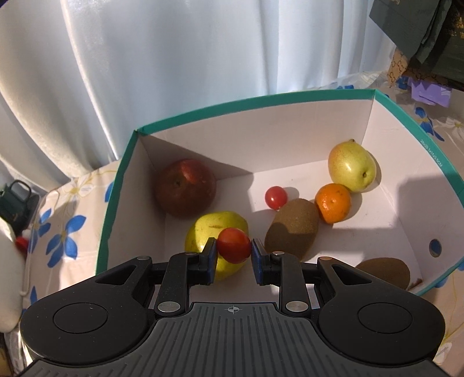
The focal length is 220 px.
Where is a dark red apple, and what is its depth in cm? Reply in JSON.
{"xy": [186, 186], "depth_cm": 21.6}
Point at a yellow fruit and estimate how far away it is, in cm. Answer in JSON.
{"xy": [210, 224], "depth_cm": 18.1}
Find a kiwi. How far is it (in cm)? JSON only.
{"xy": [292, 232], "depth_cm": 18.7}
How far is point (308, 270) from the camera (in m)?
0.090
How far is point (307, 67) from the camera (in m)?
0.374
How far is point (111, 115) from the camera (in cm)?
29.9
